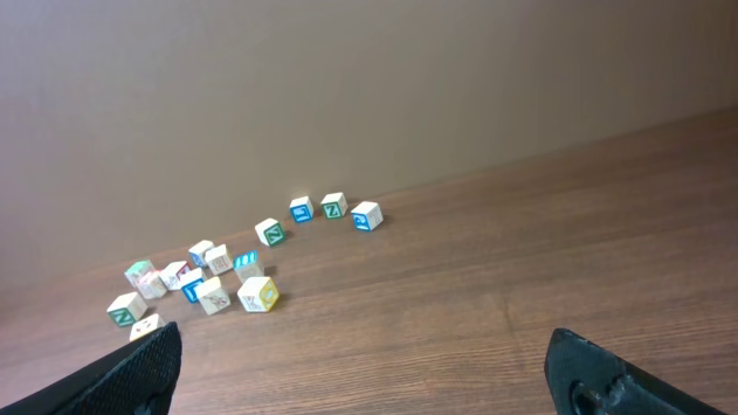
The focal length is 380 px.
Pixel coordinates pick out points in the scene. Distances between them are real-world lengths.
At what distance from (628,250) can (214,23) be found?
579 millimetres

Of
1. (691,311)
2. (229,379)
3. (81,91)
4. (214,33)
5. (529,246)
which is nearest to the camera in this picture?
(691,311)

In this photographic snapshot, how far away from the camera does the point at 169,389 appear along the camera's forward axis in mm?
89

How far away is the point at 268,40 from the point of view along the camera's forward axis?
53.8 centimetres

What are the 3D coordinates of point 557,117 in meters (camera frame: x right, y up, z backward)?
(0.286, 0.137, -0.579)

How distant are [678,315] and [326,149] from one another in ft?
1.559

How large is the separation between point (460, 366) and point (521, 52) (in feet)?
1.464

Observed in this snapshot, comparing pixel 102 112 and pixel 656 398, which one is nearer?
pixel 656 398

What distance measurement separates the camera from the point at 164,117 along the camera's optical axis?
1.937 ft

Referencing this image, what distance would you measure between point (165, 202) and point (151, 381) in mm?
656

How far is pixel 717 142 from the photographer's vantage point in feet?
1.595

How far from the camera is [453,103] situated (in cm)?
57.3

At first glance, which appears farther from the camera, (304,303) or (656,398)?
(304,303)

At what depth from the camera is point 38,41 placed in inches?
21.24

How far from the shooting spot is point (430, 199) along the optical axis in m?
0.571

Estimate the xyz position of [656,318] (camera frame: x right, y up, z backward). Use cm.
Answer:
(21.8, -8.4, -28.8)

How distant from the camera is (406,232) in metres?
0.507

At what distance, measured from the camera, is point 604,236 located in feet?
1.269

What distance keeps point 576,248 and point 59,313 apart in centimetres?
74.4

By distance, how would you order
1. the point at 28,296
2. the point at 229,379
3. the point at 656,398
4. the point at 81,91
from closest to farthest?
1. the point at 656,398
2. the point at 229,379
3. the point at 81,91
4. the point at 28,296

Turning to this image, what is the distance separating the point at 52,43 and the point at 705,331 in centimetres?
82.0

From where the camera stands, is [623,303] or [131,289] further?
[131,289]

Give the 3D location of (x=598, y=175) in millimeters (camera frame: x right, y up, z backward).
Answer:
(299, 41, -497)
